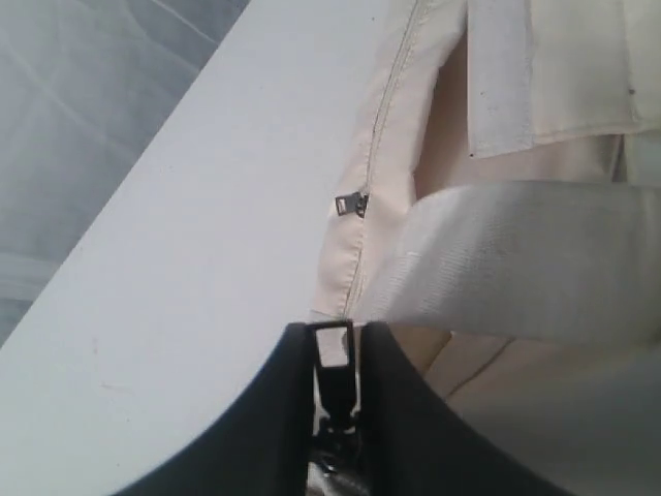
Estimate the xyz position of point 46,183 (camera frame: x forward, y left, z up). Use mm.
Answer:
(525, 288, 42)

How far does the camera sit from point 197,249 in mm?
425

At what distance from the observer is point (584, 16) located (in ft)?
0.617

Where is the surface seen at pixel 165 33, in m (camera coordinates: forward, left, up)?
(0.511, 0.163, 0.191)

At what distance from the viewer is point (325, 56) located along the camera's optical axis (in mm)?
399

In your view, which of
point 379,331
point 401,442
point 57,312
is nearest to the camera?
point 401,442

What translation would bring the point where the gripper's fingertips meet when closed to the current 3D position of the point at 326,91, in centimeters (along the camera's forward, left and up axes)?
(26.7, 0.3, 13.3)

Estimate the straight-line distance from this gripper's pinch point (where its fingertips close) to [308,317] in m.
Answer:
0.219

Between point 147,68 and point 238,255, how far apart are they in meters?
0.249

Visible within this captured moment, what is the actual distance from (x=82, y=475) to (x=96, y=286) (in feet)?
0.538

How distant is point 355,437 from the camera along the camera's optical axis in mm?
110

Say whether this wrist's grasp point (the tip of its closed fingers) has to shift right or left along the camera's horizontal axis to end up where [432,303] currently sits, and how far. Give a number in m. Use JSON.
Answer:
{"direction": "right", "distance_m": 0.029}

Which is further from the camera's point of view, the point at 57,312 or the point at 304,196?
the point at 57,312

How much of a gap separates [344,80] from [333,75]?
1.4 centimetres

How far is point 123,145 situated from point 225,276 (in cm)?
24.3

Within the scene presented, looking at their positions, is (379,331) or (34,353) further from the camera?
(34,353)

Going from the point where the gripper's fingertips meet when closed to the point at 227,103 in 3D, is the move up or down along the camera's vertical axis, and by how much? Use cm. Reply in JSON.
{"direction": "up", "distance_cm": 14.0}

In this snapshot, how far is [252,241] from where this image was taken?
1.278ft

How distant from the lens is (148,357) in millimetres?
426

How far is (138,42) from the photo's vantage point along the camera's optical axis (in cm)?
50.0

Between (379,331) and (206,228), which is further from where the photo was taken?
(206,228)

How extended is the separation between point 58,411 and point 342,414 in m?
0.459

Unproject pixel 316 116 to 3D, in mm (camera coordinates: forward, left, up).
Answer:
(386, 9, 83)

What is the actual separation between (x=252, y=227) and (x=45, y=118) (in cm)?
25.2

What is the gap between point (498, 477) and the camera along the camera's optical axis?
0.205 feet

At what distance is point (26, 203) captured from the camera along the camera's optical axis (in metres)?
0.523

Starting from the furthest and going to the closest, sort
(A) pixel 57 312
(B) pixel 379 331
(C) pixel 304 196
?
1. (A) pixel 57 312
2. (C) pixel 304 196
3. (B) pixel 379 331
